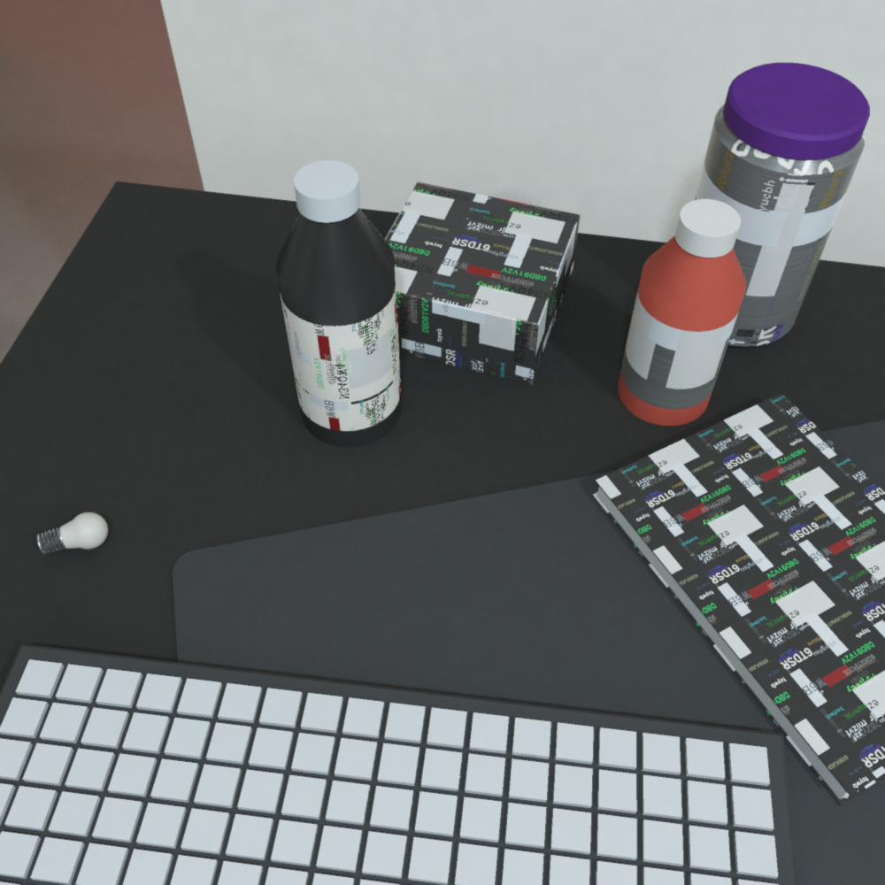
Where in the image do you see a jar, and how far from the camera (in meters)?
[782, 181], 0.503 meters

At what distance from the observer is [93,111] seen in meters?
2.05

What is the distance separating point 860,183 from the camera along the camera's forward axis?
2.578ft

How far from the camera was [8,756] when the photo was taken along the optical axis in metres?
0.42

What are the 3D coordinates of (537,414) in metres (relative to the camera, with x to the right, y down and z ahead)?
(0.056, -0.017, 0.569)

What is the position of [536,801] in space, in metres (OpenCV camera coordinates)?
(0.040, 0.154, 0.411)

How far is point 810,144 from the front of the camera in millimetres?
487

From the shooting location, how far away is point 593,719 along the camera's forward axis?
1.425 feet

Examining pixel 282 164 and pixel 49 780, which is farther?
pixel 282 164

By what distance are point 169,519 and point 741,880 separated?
33.0 cm

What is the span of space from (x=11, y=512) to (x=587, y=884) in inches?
13.92

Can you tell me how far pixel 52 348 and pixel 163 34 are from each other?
6.322 feet

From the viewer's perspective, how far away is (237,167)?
882 millimetres

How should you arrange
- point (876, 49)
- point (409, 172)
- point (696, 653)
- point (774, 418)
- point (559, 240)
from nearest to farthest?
1. point (696, 653)
2. point (774, 418)
3. point (559, 240)
4. point (876, 49)
5. point (409, 172)

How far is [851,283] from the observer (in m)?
0.64

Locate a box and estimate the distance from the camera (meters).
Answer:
(480, 279), 0.568 meters

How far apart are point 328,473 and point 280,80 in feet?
1.38

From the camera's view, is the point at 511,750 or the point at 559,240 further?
the point at 559,240

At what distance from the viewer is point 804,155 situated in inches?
19.39
